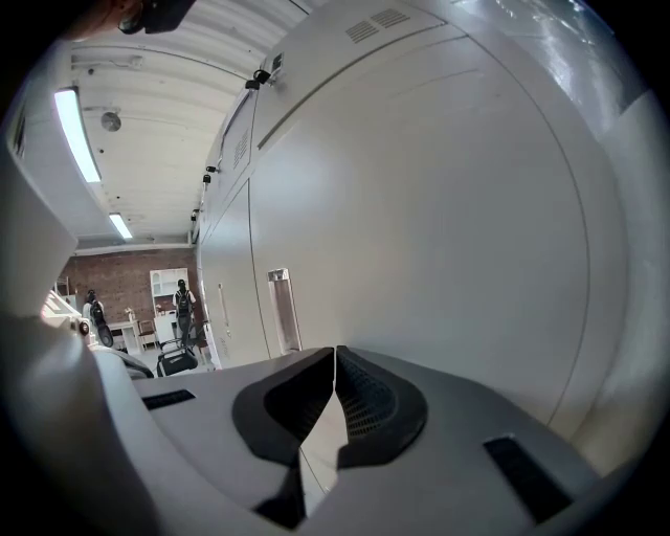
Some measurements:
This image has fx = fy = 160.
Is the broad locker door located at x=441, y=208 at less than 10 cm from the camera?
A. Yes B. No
A

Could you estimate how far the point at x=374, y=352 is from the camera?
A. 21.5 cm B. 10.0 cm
B

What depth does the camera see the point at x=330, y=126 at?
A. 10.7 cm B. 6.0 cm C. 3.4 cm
A

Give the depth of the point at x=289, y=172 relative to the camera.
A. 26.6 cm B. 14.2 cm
B

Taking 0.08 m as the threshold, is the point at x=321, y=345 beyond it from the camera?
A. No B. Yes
B

